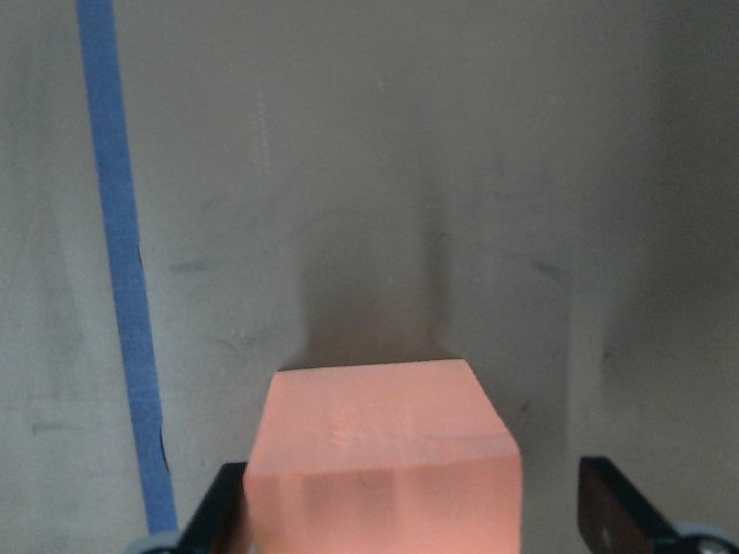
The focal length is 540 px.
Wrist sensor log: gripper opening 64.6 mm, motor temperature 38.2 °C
Input: How far away is the block at (387, 462) from the hand's fingertips? I need it in millimeters.
Output: 46
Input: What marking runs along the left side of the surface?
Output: A long blue stripe
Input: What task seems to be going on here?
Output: The gripper seems to be either picking up or letting go of a pinkish-orange block.
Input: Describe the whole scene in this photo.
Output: A pinkish-orange block sits on a scuffed grey surface, between the dark fingers of a gripper at the bottom of the view. A blue stripe, which looks like tape, runs along the left side of the surface. The right side of the view is darker and in shadow.
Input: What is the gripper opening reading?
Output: The gripper opening reads 64.6 mm.
